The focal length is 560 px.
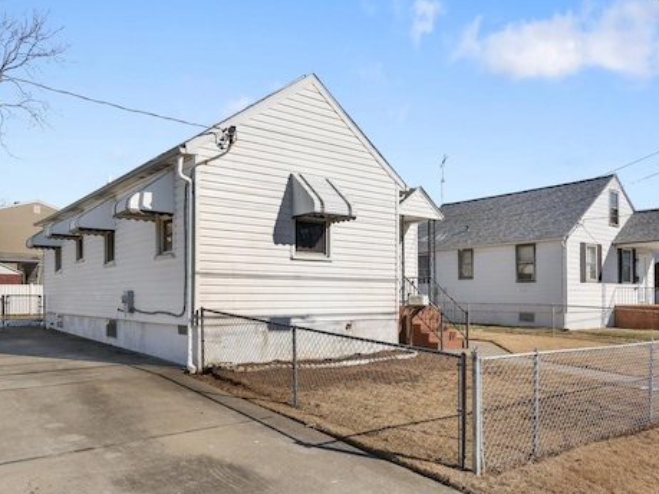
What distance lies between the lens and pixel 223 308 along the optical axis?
37.8 ft

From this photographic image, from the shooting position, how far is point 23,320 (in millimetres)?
25358

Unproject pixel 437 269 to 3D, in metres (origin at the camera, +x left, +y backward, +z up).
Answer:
(-5.45, -28.01, -1.13)

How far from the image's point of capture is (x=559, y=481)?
527cm

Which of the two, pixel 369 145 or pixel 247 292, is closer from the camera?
pixel 247 292

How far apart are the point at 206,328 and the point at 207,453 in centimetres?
506

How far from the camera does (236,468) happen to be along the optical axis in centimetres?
575

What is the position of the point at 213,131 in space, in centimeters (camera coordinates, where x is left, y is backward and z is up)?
(234, -1142, 233)

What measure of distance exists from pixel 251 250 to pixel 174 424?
515 cm

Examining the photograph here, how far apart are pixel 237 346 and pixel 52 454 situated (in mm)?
5486

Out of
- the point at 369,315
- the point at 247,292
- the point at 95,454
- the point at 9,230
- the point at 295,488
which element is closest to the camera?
the point at 295,488

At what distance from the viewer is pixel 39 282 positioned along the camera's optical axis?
1561 inches

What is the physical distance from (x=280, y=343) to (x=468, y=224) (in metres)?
17.5

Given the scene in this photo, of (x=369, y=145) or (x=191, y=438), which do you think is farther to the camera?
(x=369, y=145)

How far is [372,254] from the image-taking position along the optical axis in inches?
556

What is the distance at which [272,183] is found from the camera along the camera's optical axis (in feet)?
40.6

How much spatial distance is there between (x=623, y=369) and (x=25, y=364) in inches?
511

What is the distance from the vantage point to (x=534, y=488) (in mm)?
5117

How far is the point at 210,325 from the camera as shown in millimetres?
11173

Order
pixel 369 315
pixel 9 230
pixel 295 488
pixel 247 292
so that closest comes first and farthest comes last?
pixel 295 488 → pixel 247 292 → pixel 369 315 → pixel 9 230

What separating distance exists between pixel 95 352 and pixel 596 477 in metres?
11.8

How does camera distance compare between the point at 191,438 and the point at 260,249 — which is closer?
the point at 191,438

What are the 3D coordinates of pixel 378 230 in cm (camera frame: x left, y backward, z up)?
(-126, -1428, 42)
